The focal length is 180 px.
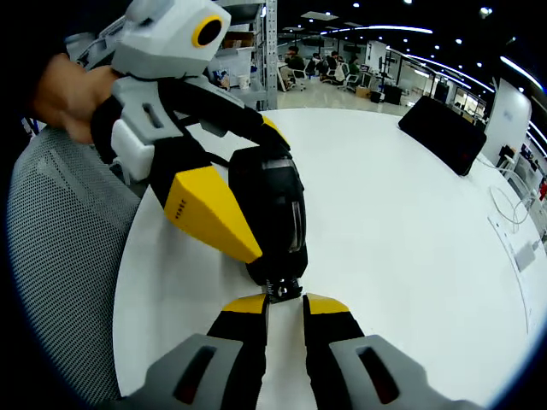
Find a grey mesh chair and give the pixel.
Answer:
(60, 255)

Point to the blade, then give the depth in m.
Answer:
[283,289], 0.112 m

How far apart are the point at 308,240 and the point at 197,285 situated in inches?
4.22

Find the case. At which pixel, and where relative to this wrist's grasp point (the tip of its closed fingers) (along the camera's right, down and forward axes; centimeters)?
[274,214], offset (-0.7, -5.9, -2.8)

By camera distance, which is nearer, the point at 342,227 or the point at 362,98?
the point at 342,227

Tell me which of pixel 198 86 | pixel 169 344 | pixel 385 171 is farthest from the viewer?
pixel 385 171

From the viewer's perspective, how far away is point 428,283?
0.122m

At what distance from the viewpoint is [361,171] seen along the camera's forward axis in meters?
0.234

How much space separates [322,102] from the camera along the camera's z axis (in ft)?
9.574

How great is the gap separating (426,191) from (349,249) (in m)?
0.179

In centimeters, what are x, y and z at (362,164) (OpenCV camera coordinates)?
(12.3, -6.8, 24.6)

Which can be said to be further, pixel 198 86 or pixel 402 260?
pixel 402 260

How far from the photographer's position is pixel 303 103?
2846 mm

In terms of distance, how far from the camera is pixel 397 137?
13.03 inches

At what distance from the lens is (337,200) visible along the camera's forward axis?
7.76 inches

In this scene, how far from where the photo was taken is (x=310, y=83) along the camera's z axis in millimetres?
3999

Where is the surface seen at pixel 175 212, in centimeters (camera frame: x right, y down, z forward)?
(-4.4, 0.1, 6.7)

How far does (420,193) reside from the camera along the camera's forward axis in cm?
20.5

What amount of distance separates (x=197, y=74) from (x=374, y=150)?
0.949 ft

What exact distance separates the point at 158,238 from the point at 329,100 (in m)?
3.853
